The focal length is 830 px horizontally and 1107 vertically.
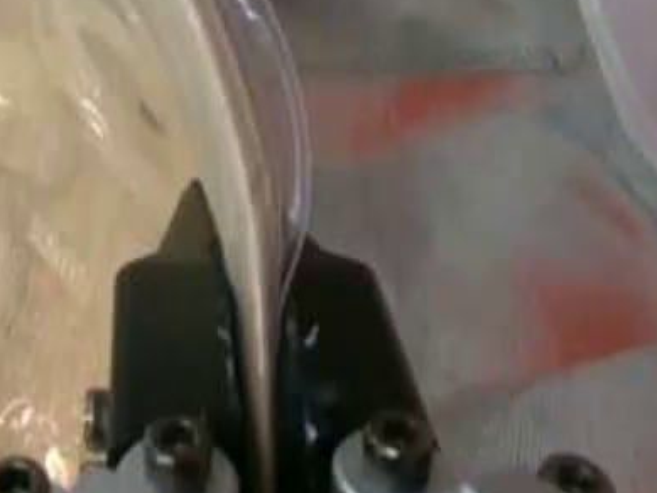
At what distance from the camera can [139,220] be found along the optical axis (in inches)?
6.78

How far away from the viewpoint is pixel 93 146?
178 millimetres

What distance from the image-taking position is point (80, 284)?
0.607 feet

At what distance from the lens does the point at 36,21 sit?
17.6 cm

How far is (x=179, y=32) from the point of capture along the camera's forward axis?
13.3 centimetres

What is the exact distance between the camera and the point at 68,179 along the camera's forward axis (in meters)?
0.184
